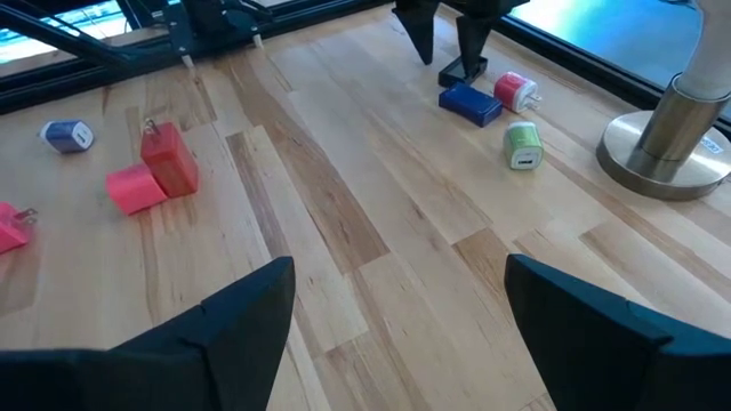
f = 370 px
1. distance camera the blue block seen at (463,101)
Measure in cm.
40.1 centimetres
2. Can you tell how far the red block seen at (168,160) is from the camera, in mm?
330 millimetres
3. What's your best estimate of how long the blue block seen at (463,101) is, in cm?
6.3 centimetres
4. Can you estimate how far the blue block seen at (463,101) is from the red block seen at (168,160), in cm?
29.9 centimetres
